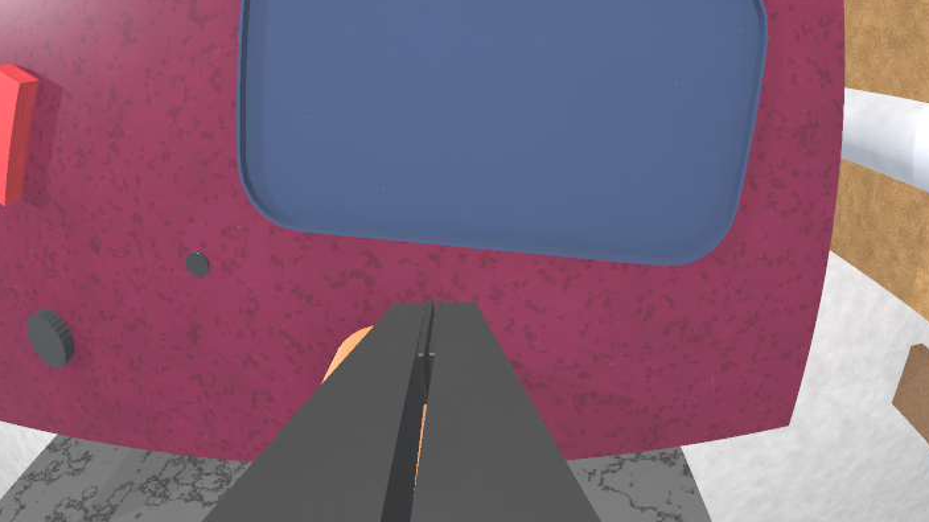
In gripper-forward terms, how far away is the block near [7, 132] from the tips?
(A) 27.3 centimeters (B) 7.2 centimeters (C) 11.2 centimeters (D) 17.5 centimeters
D
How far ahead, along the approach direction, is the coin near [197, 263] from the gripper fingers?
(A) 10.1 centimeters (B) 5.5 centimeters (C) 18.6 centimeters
C
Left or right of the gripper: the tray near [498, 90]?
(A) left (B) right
B
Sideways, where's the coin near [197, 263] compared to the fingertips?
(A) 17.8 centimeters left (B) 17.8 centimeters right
A
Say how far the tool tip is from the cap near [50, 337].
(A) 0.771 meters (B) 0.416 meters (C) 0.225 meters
B
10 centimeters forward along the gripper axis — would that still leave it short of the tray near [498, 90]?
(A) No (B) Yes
B
